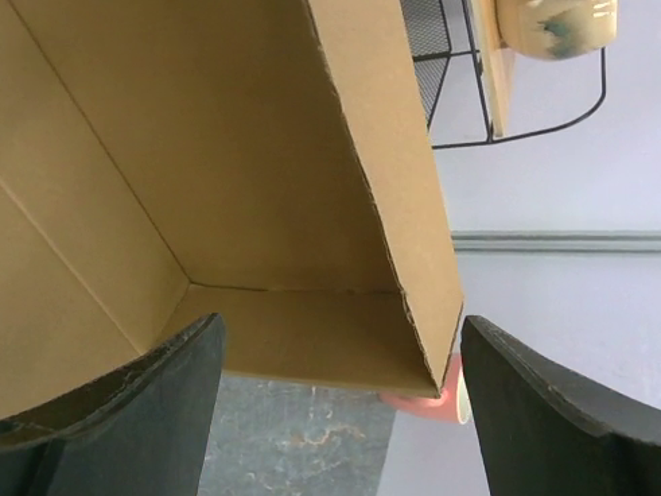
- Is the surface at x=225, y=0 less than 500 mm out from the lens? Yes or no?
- Yes
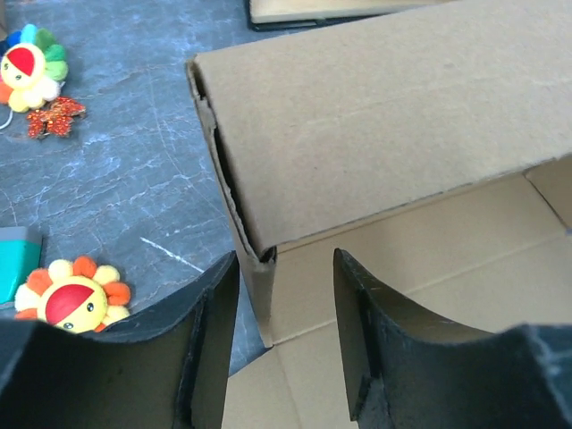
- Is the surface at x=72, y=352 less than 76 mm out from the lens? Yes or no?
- Yes
